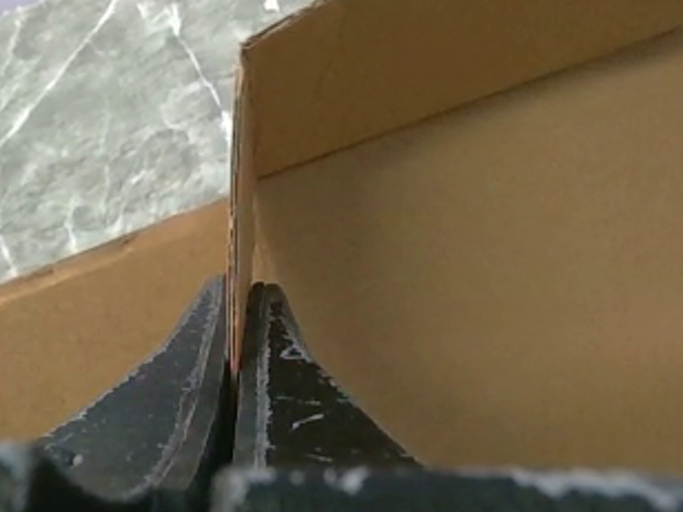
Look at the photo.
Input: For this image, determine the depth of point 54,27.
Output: 0.523 m.
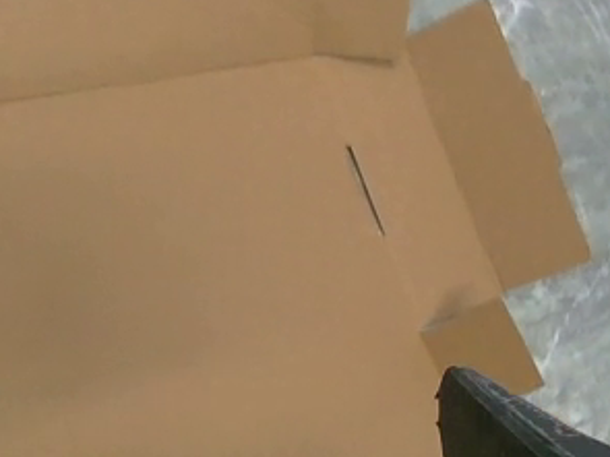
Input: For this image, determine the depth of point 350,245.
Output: 0.488 m.
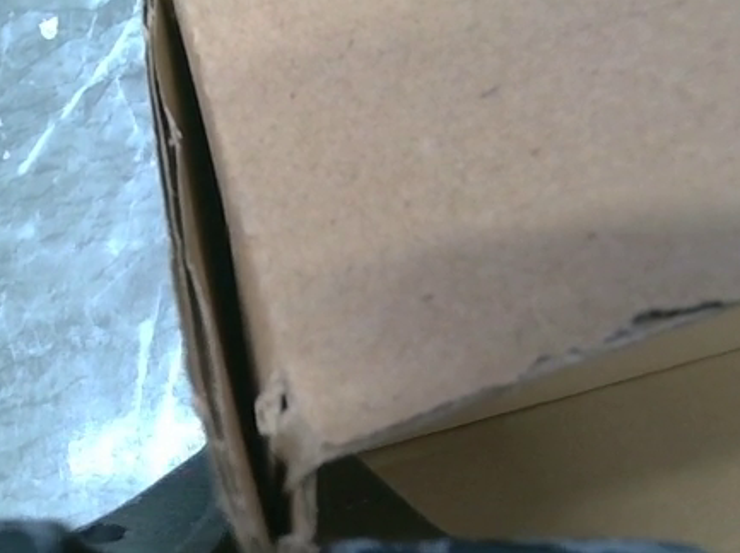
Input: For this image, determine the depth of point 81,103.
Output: 0.275 m.
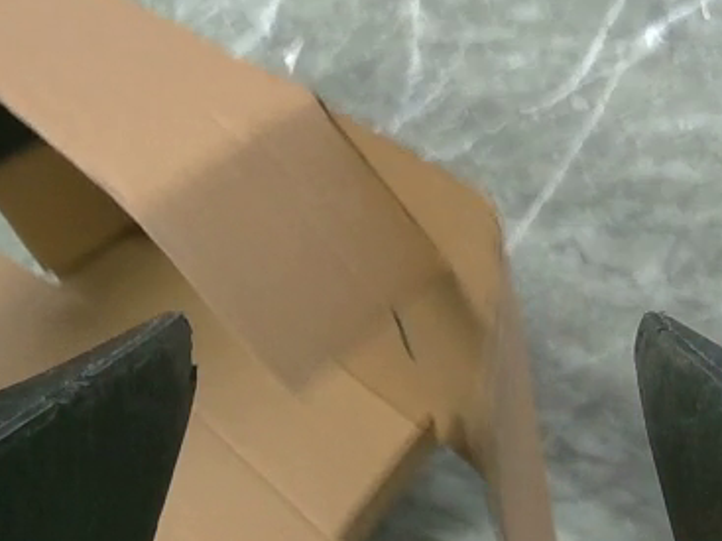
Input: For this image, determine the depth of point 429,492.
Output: 0.369 m.
